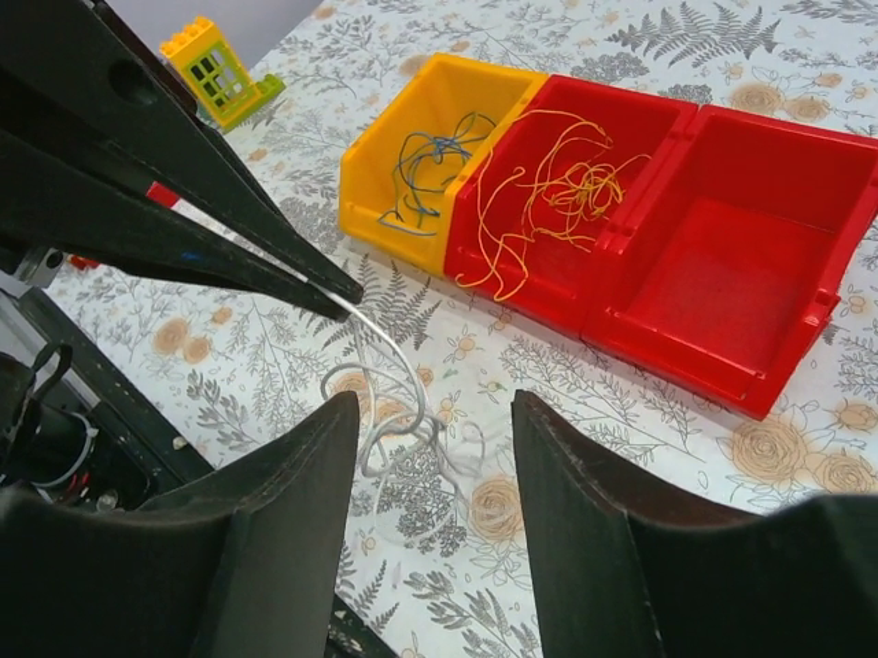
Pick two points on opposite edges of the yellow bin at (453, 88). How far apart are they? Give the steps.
True span ≈ 18.4 cm
Edges: (377, 246), (475, 60)
Span in the image = √((475 − 377)² + (246 − 60)²) = 210 px
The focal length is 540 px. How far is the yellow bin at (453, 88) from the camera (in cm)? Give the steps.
Depth = focal length × true span / span in the image = 540 × 18.4 / 210 = 47.3 cm
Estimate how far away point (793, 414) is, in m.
0.335
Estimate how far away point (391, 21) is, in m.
0.687
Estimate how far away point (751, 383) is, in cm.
31.1
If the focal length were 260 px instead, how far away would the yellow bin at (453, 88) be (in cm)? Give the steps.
Depth = focal length × true span / span in the image = 260 × 18.4 / 210 = 22.8 cm
